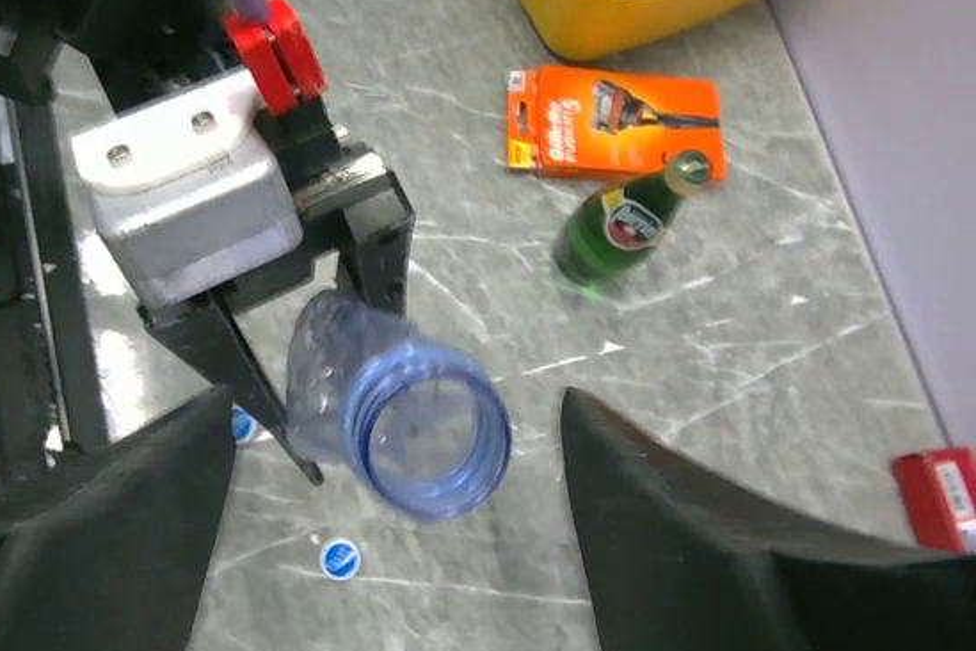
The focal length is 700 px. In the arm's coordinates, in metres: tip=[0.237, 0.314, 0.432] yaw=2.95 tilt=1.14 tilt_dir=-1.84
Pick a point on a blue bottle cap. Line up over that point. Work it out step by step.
Blue bottle cap: at (342, 554)
Spot straight below the gripper: (395, 404)
Gap right in the image ≈ 0.008 m, ignoring height (the point only appears left of the landing spot because of the viewpoint)
Gap up in the image ≈ -0.058 m
Image right, in the arm's axes = (cos(yaw), sin(yaw)) = (cos(2.95), sin(2.95)) = (-0.982, 0.190)
Image up, in the arm's axes = (-sin(yaw), cos(yaw)) = (-0.190, -0.982)
Move = gap right · image right + gap up · image up = 0.008 · (-0.982, 0.190) + (-0.058) · (-0.190, -0.982) = (0.003, 0.058) m
New position = tip + move = (0.237, 0.314) + (0.003, 0.058) = (0.240, 0.372) m
Length of the move = √(0.003² + 0.058²) = 0.058 m
Lined up already (within 0.02 m)? 0.058 ≥ 0.02, so no
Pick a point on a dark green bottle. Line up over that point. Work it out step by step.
Dark green bottle: at (614, 232)
Spot straight below the gripper: (395, 404)
Gap right in the image ≈ 0.199 m
Gap up in the image ≈ 0.174 m
Image right, in the arm's axes = (cos(yaw), sin(yaw)) = (cos(2.95), sin(2.95)) = (-0.982, 0.190)
Image up, in the arm's axes = (-sin(yaw), cos(yaw)) = (-0.190, -0.982)
Move = gap right · image right + gap up · image up = 0.199 · (-0.982, 0.190) + 0.174 · (-0.190, -0.982) = (-0.228, -0.133) m
New position = tip + move = (0.237, 0.314) + (-0.228, -0.133) = (0.009, 0.181) m
Length of the move = √((-0.228)² + (-0.133)²) = 0.264 m
Lined up already (within 0.02 m)? 0.264 ≥ 0.02, so no
